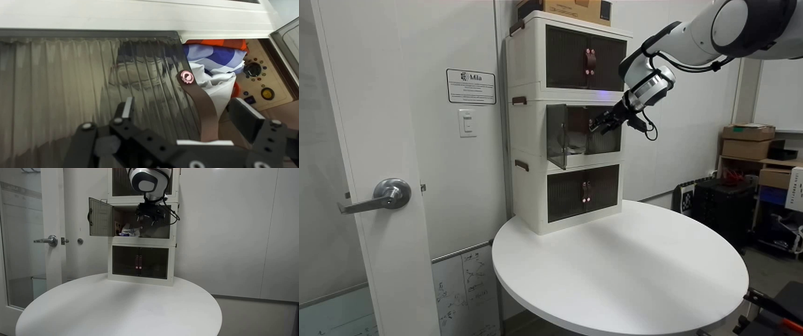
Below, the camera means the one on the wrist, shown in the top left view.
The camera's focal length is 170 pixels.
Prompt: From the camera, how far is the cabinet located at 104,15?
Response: 18.4 centimetres

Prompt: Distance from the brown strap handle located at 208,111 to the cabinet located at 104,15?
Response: 14.7 centimetres

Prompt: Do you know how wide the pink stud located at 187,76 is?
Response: 1.5 centimetres

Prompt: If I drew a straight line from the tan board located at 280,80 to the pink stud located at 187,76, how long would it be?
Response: 20.3 centimetres

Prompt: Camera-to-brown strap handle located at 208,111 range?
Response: 16.9 centimetres

